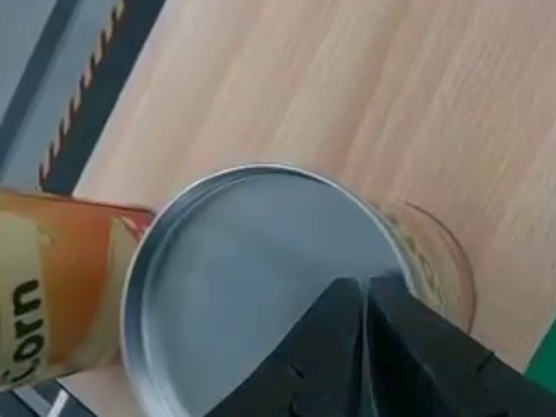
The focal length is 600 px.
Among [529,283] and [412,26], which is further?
[412,26]

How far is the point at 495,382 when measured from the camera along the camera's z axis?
0.066 m

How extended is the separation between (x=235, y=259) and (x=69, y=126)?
5.005 feet

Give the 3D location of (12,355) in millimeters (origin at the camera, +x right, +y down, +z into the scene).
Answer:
(-73, 41, 169)

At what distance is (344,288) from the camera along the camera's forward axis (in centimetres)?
9.9

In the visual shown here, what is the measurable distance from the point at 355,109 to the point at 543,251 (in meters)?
0.082

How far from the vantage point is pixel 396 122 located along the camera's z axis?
0.697 ft

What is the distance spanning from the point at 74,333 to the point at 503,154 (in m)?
0.150

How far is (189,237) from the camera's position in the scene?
13.6 centimetres

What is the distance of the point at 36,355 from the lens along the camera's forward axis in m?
0.178

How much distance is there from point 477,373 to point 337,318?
0.023m

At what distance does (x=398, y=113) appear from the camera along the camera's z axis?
213 millimetres

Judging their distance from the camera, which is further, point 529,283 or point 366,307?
point 529,283

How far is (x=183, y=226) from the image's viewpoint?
0.136 m

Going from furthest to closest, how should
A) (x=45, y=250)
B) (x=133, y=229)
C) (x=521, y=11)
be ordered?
1. (x=133, y=229)
2. (x=521, y=11)
3. (x=45, y=250)

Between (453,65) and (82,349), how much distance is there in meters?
0.157

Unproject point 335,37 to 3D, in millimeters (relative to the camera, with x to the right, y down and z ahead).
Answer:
(22, -65, 225)

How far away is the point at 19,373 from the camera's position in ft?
0.583

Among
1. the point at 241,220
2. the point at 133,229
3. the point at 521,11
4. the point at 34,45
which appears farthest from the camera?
the point at 34,45

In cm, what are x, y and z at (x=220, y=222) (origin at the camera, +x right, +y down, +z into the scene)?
(-1.2, 0.3, 13.3)

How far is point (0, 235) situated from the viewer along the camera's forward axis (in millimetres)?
167

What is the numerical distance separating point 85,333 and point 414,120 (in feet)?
0.431

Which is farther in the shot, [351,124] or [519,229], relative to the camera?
[351,124]
